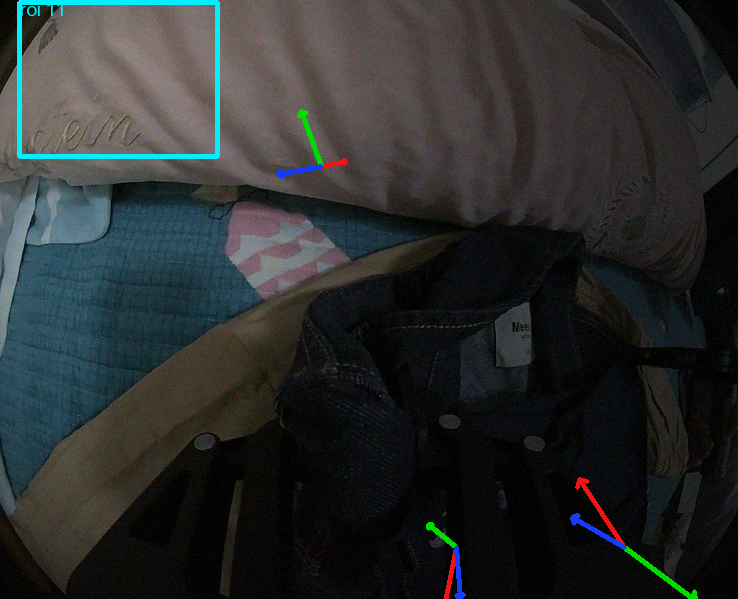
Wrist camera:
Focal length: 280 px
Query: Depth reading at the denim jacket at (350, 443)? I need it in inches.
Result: 2.5in.
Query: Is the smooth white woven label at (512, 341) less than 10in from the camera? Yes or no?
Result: Yes.
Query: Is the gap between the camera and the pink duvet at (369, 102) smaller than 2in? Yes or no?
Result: No.
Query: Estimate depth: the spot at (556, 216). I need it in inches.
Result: 6.2in.
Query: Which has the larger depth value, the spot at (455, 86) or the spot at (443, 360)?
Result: The spot at (443, 360).
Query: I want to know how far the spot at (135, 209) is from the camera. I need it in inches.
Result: 5.8in.
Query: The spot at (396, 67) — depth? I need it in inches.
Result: 3.3in.
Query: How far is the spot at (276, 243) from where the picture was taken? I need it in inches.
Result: 6.7in.
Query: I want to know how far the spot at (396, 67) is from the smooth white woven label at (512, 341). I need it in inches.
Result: 7.0in.
